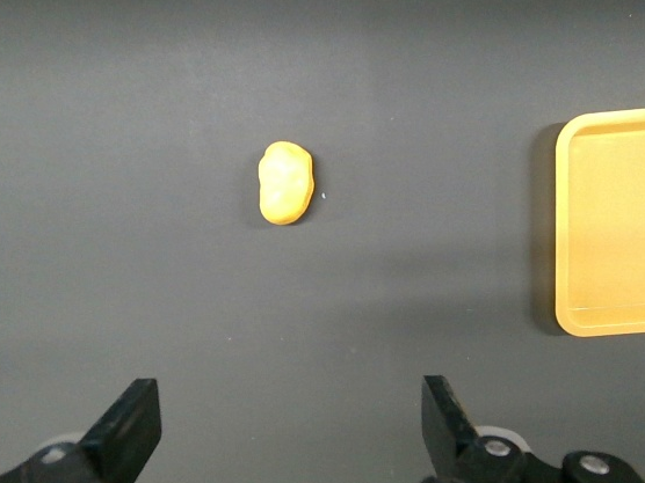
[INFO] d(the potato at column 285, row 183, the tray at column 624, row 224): 41 centimeters
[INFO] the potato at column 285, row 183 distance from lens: 49 centimeters
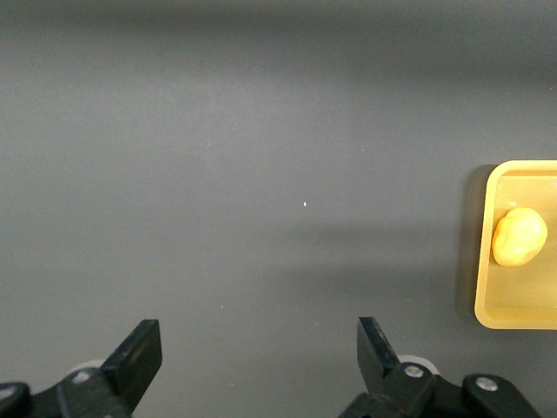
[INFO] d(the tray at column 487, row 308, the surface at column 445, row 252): 12 centimeters
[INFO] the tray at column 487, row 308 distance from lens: 54 centimeters
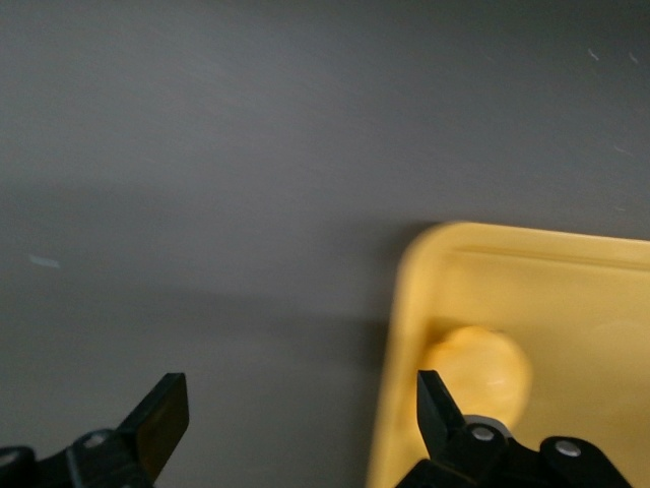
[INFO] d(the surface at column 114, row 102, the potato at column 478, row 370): 30 centimeters
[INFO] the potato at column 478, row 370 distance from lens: 24 centimeters
